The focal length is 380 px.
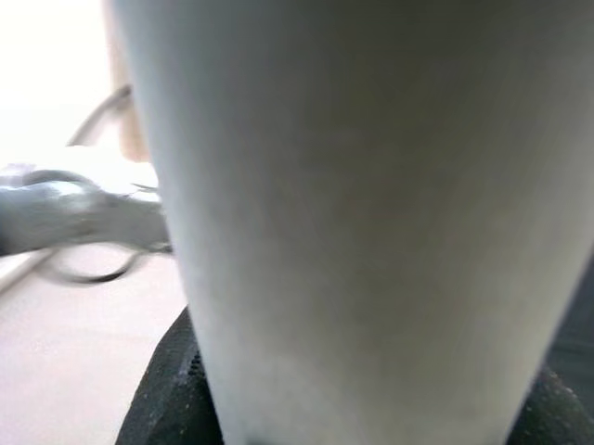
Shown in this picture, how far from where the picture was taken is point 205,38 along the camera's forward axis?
44 millimetres

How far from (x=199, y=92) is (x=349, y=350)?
4.1cm

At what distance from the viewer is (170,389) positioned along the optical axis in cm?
6.5

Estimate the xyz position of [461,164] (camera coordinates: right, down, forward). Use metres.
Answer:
(0.019, -0.006, 0.043)

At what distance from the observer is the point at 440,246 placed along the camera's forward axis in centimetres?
4.7

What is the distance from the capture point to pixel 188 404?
0.063 metres

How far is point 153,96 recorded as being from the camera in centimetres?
5.2

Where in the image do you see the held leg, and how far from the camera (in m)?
(353, 213), 0.046 m

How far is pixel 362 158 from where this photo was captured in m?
0.044

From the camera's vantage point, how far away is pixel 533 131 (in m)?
0.043

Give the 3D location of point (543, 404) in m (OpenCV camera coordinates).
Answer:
(0.042, 0.032, 0.064)

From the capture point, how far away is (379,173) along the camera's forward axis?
0.044 m

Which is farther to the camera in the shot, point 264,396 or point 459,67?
point 264,396

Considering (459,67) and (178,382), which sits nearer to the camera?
(459,67)

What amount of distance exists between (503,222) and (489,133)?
0.011 metres

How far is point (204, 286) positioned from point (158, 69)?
33 millimetres
